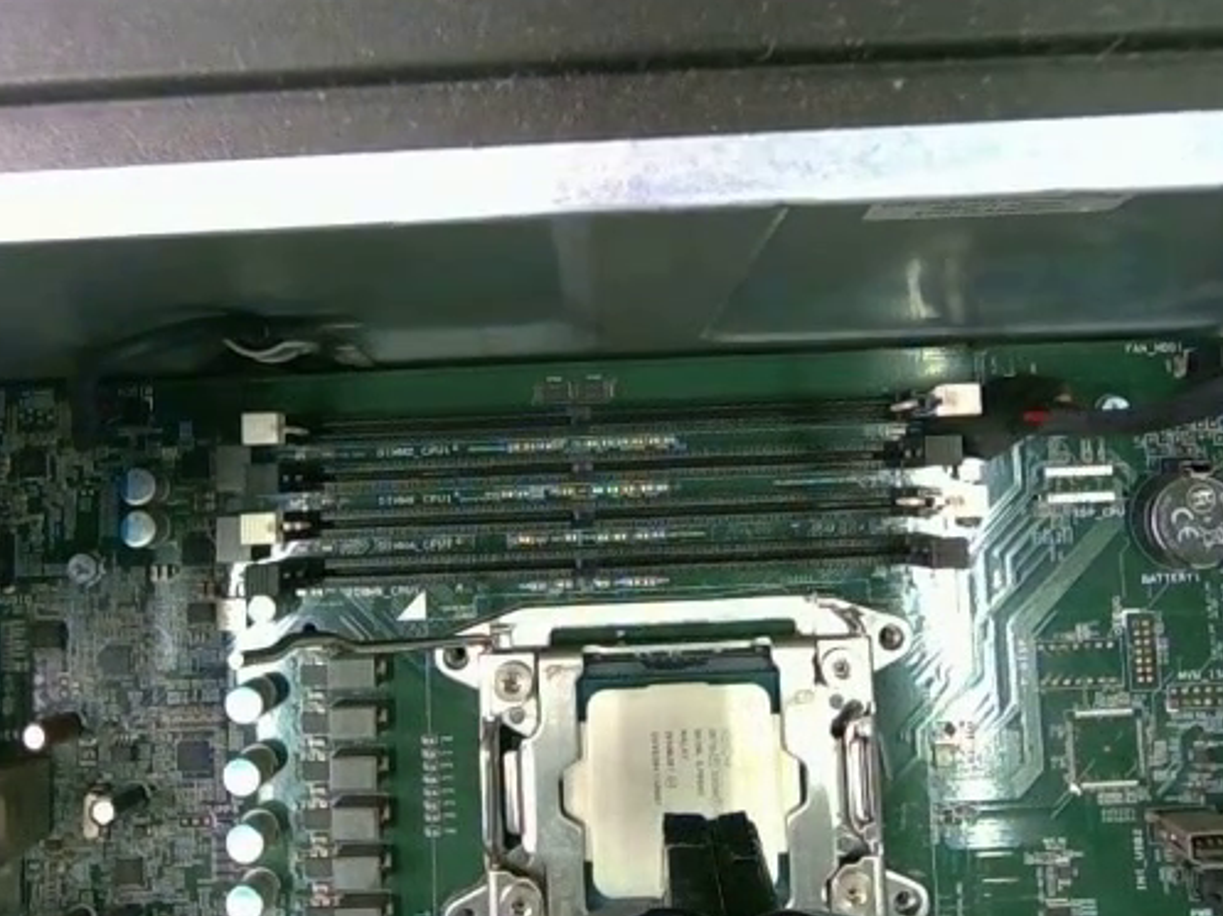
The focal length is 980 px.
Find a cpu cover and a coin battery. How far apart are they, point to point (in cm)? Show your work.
Cpu cover: at (687, 762), depth ≈ 20.1 cm
Coin battery: at (1192, 520), depth ≈ 20.6 cm
Difference in the image plane ≈ 11.9 cm
Depth difference = 20.6 − 20.1 = 0.5 cm
Total distance = √(difference in the image plane² + depth difference²) = √(11.9² + 0.5²) = 11.9 cm
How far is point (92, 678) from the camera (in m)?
0.213
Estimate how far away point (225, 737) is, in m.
0.211
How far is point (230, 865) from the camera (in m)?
0.208
